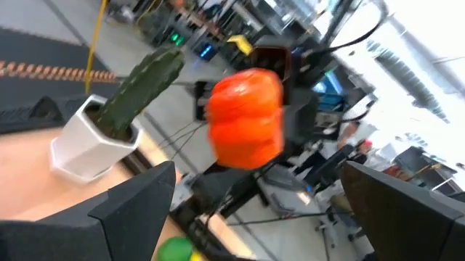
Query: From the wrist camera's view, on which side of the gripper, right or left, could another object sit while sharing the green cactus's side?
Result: left
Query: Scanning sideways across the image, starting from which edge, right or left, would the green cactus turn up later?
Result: right
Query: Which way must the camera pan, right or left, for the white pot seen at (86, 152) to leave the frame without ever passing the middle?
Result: right
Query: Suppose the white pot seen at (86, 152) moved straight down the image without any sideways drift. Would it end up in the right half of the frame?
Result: no
